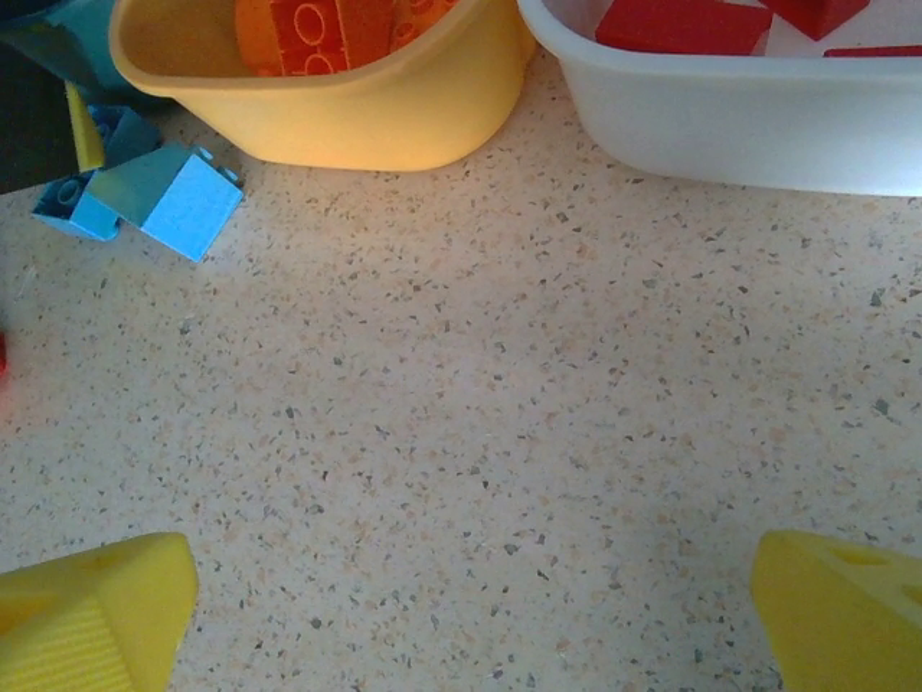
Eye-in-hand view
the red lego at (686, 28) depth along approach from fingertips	13 cm
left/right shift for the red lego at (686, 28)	7 cm to the right
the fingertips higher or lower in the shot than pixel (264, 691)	higher
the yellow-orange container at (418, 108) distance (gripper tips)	14 cm
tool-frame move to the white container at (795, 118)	8 cm to the right, 6 cm up, 8 cm forward
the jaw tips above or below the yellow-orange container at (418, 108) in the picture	below
